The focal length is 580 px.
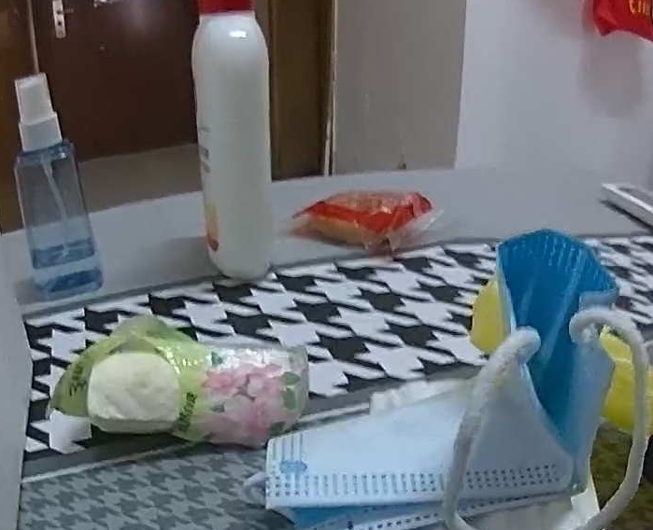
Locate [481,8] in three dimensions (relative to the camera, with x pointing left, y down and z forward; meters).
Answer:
(-0.368, -0.639, 1.263)

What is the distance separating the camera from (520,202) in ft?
1.54

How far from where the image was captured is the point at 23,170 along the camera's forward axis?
0.919 feet

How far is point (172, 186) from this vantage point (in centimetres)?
297.0

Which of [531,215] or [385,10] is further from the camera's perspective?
[385,10]

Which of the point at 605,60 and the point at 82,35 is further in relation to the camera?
the point at 82,35

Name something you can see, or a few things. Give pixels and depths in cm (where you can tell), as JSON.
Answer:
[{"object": "white pump bottle", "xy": [229, 145], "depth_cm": 28.8}, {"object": "blue spray bottle", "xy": [54, 213], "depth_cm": 29.5}, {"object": "wrapped floral packet", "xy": [182, 400], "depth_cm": 19.1}, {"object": "red snack packet", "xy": [366, 213], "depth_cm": 36.2}, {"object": "masks", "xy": [473, 443]}, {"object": "yellow net", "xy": [652, 387]}]

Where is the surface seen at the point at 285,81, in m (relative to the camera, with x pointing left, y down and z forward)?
(0.186, -0.917, 2.740)

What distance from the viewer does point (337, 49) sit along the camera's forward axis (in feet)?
6.57

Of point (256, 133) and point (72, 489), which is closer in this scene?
point (72, 489)

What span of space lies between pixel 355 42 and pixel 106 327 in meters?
1.78

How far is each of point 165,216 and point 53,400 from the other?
243 millimetres

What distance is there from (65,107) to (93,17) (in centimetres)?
62.4

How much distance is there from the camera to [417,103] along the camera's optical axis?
156.0 cm

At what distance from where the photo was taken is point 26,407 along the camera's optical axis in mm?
213

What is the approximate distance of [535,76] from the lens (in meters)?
1.39

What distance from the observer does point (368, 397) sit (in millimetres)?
229

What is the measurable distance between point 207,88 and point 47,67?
3.60 m
